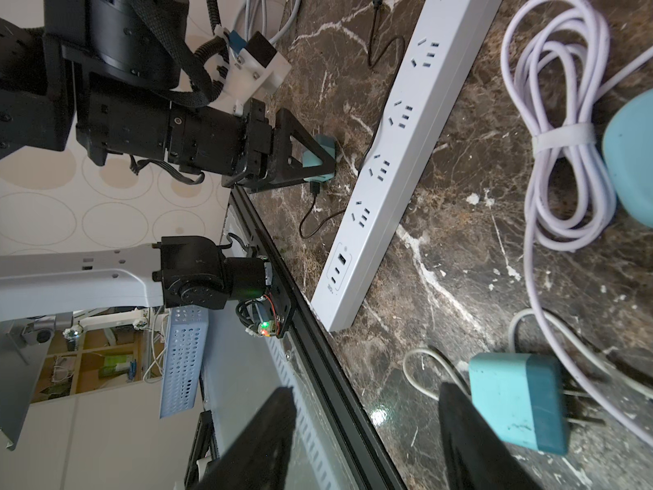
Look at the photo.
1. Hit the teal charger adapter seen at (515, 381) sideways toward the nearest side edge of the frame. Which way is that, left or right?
Right.
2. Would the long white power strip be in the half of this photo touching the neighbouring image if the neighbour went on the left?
No.
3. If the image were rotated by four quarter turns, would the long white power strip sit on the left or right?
Right.
